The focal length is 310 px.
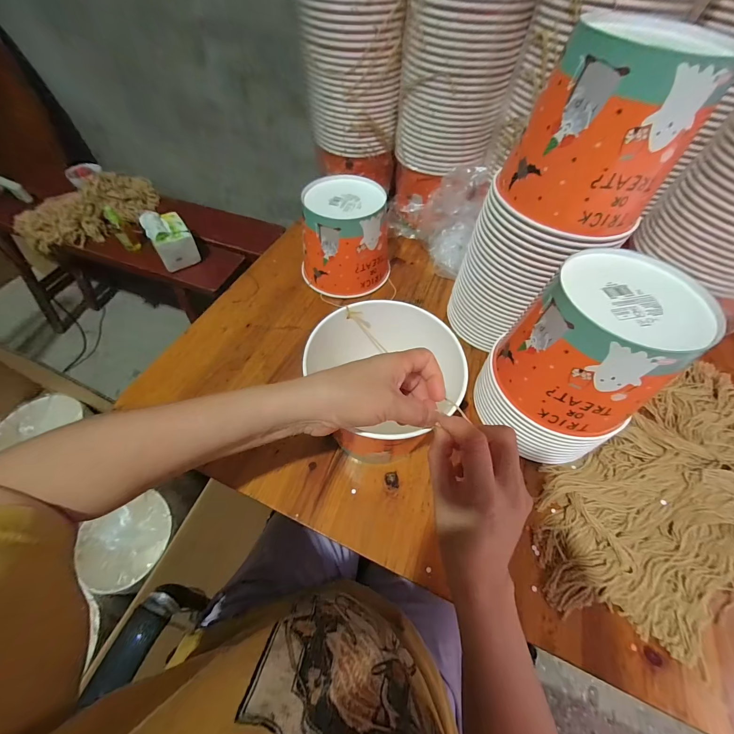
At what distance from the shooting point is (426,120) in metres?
0.481

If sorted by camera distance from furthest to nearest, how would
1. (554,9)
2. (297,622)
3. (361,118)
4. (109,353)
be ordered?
(109,353), (361,118), (554,9), (297,622)

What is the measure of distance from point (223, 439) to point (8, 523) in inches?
4.77

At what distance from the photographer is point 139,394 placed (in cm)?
44.3

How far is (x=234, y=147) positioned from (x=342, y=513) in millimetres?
1211

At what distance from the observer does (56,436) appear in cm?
21.0

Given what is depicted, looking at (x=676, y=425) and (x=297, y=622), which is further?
(x=676, y=425)

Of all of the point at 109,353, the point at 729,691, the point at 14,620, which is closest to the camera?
the point at 14,620

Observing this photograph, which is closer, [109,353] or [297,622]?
[297,622]

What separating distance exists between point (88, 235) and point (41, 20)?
66.4cm

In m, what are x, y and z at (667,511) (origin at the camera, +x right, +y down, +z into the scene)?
(0.327, 0.157, 0.341)

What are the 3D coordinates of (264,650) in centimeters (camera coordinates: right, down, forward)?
(-7.2, 20.0, 22.1)

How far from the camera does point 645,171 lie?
10.91 inches

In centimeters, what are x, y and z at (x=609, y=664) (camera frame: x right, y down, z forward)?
(22.9, 28.1, 29.5)

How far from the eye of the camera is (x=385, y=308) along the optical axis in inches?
13.96

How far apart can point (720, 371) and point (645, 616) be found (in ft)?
1.303

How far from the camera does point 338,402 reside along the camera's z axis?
0.224 m

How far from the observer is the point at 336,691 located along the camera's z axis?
23.2cm

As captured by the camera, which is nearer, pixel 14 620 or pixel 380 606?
pixel 14 620

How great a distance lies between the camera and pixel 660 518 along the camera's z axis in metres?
0.341

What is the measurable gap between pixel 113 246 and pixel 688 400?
1374 millimetres

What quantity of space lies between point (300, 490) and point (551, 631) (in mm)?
291

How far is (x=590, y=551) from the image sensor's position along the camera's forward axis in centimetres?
32.8
